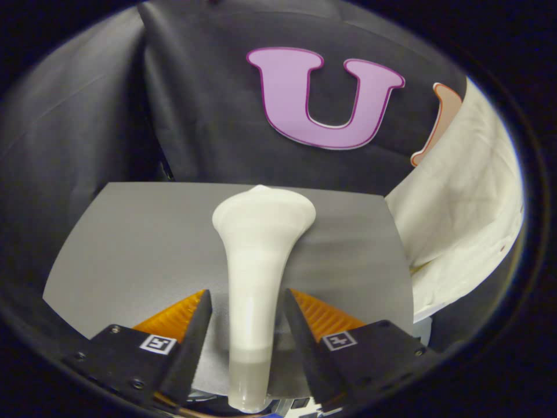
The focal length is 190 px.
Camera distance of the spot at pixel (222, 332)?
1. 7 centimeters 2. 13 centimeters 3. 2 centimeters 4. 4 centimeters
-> 2
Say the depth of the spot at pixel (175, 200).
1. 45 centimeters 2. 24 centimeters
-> 2
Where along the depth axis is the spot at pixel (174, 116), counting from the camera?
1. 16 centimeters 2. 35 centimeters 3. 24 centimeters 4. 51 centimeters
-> 2
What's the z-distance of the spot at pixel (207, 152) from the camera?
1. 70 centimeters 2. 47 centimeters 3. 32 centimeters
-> 2
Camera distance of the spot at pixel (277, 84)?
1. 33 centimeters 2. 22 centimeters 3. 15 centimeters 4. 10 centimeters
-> 1
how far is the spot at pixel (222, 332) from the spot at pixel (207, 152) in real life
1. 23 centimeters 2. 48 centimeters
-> 2
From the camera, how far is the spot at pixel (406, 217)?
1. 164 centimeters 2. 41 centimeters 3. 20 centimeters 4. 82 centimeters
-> 3
